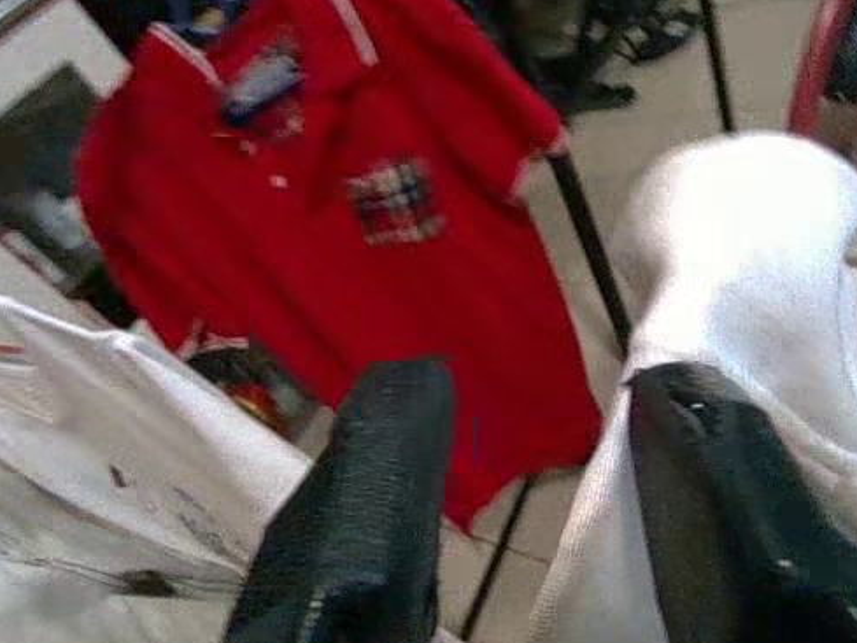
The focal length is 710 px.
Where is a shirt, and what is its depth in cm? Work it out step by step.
Pixel: (351, 232)
Edge pixels: (135, 66), (572, 332)
Size in the image = sqrt((572 - 135)**2 + (332 - 66)**2) = 512 px
Real size ~ 55.7 cm
Distance = focal length * real size / size in the image = 710 * 55.7 / 512 = 77.2 cm
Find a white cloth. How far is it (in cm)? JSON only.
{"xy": [74, 472], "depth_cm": 55.3}
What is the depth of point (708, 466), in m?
0.071
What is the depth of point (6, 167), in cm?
90.7
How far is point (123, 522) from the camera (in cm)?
56.3
